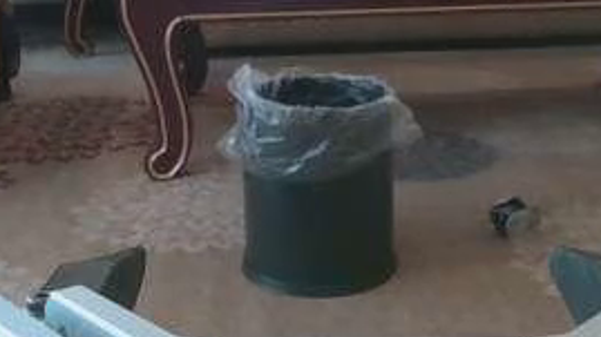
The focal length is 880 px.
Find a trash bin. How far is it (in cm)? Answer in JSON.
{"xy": [313, 139], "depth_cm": 114.4}
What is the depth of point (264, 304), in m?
1.179
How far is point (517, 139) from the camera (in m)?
1.909
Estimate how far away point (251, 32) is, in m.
2.777
